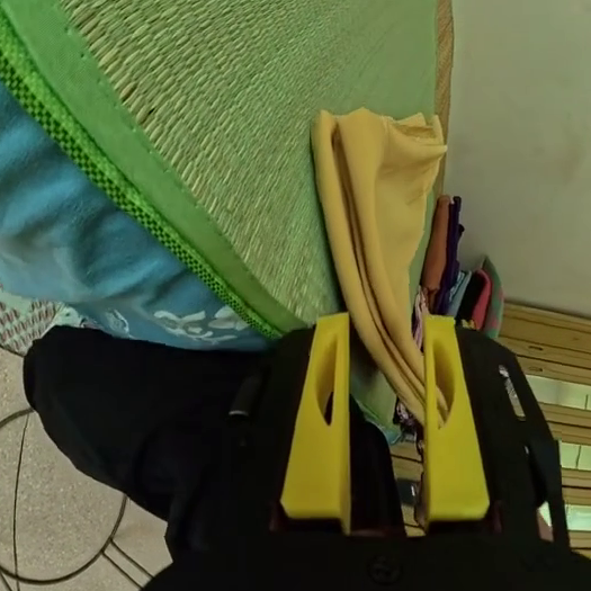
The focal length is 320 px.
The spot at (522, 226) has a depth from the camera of 1.478m.
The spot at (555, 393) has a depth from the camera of 1.632m.
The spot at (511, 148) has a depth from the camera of 1.139m.
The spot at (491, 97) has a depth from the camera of 0.997m.
